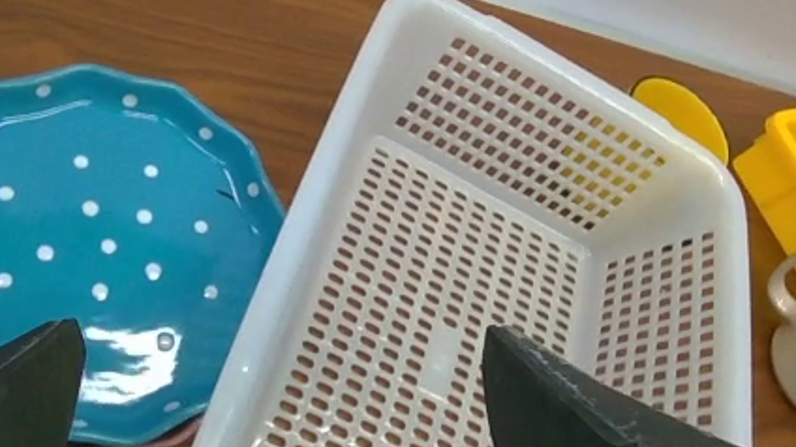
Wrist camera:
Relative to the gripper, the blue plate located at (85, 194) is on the left.
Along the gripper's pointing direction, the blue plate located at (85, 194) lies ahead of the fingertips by 183 millimeters.
